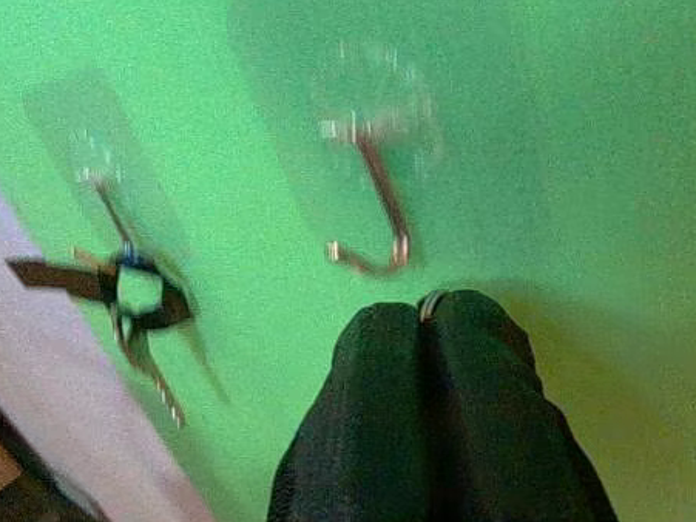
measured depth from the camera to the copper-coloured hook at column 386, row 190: 10 centimetres
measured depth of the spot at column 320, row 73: 10 centimetres
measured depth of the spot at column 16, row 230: 25 centimetres
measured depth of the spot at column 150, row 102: 13 centimetres
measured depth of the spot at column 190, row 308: 18 centimetres
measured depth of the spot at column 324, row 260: 12 centimetres
